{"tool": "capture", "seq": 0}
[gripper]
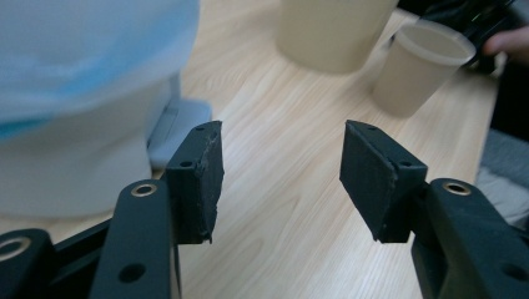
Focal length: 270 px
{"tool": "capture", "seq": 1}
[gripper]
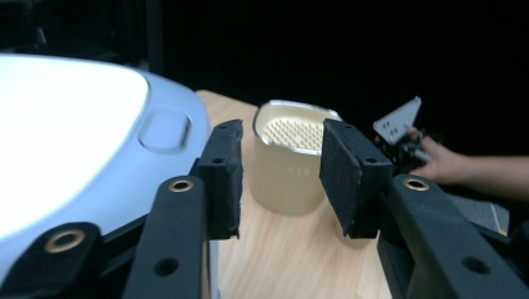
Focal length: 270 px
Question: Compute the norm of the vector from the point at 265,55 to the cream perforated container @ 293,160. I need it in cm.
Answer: It comes to 94.0cm.

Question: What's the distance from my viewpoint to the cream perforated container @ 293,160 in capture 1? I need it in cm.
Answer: Around 36.8cm.

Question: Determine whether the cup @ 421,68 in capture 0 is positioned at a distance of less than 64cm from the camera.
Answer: Yes.

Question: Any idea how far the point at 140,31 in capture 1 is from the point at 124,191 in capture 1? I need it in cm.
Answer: Best guess: 282.6cm.

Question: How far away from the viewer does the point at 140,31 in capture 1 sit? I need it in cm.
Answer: Depth: 246.3cm.

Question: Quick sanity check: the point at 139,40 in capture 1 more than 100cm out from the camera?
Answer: Yes.

